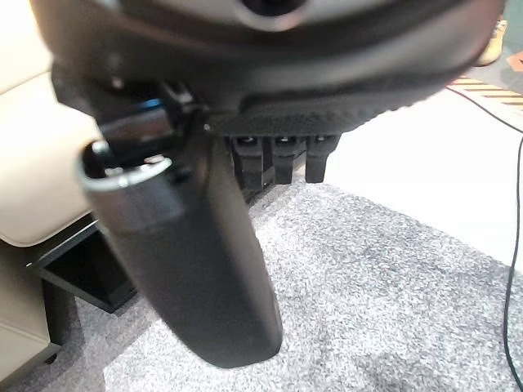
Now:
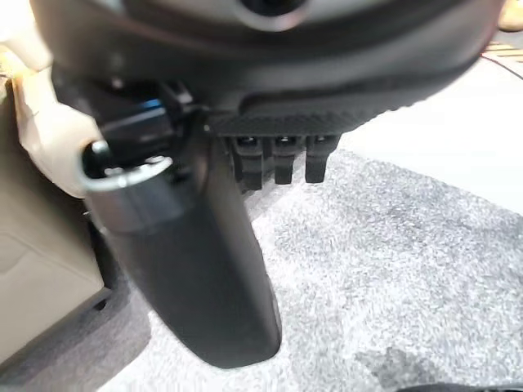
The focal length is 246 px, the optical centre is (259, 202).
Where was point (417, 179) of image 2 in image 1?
[391, 216]
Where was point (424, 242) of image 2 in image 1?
[399, 287]
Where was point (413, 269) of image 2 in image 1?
[389, 317]
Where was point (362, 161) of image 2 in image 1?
[337, 195]
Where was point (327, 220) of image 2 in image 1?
[302, 260]
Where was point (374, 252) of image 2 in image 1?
[349, 298]
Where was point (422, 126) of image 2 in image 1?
[395, 160]
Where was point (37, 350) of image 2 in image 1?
out of view
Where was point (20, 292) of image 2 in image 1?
out of view
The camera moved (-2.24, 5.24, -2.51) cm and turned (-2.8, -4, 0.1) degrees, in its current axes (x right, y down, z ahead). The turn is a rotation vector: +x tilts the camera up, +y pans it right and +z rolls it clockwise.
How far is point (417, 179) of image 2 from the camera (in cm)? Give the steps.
In image 1: (391, 216)
Lens distortion: small
Corrected for the turn = (391, 216) rotated by (2.8, 4, -0.1) degrees = (414, 204)
Parallax in y = 204 - 179 = 25 px
Pixels from centre = 204 - 202 = 2 px
Depth = (focal length * move down - pixels from centre * move ahead) / parallax = (246 * 5.24 - 2 * (-2.51)) / 25 = (1289.04 - (-5.02)) / 25 = 1294.06 / 25 = 51.8 cm
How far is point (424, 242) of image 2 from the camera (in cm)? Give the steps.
In image 1: (399, 287)
Lens distortion: small
Corrected for the turn = (399, 287) rotated by (2.8, 4, -0.1) degrees = (420, 277)
Parallax in y = 277 - 242 = 35 px
Pixels from centre = 277 - 202 = 75 px
Depth = (focal length * move down - pixels from centre * move ahead) / parallax = (246 * 5.24 - 75 * (-2.51)) / 35 = (1289.04 - (-188.25)) / 35 = 1477.29 / 35 = 42.2 cm
